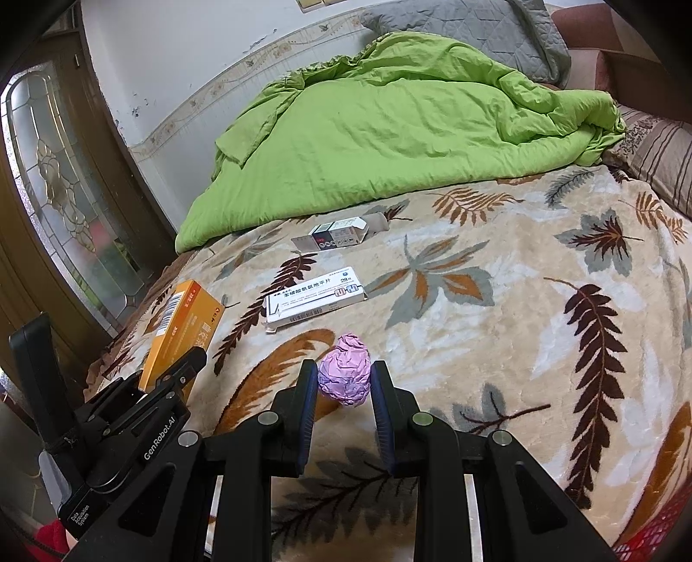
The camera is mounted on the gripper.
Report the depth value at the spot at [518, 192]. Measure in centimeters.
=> 34.8 centimeters
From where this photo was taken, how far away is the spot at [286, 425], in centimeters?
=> 7.5 centimeters
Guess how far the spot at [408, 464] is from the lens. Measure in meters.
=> 0.060 meters
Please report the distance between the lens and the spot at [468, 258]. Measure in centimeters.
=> 27.4 centimeters
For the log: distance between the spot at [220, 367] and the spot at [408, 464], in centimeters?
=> 27.0 centimeters
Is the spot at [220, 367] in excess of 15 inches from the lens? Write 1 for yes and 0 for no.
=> 0
